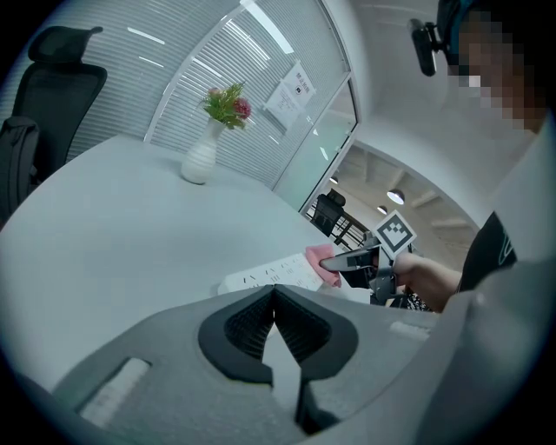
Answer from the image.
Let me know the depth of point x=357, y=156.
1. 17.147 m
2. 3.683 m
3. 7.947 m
2
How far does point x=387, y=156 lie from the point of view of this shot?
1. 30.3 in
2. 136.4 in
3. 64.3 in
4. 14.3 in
3
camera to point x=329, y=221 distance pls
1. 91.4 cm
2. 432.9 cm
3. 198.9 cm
3
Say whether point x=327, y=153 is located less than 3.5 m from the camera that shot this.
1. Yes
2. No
1
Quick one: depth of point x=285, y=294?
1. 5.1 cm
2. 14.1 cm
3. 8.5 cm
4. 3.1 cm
3
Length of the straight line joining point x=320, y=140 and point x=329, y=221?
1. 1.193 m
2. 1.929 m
1
